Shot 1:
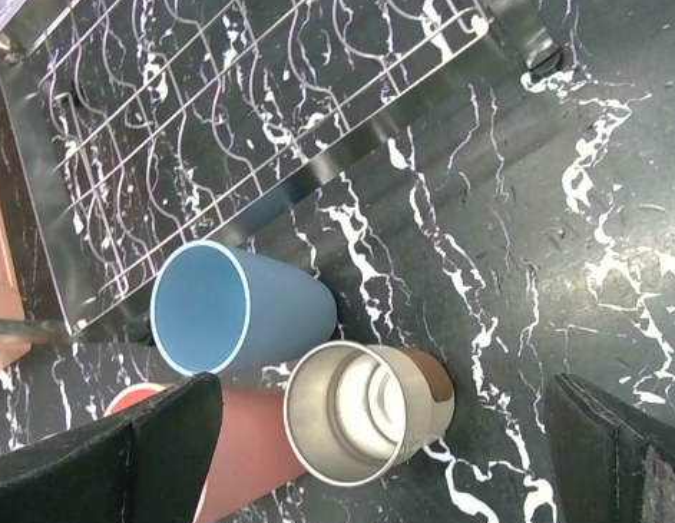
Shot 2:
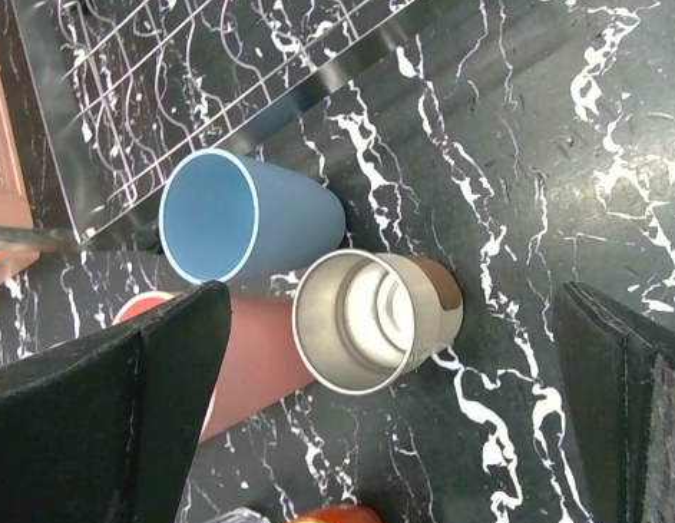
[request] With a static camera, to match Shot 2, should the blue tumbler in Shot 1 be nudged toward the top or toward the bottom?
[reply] Toward the top.
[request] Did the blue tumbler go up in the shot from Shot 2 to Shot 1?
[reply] No.
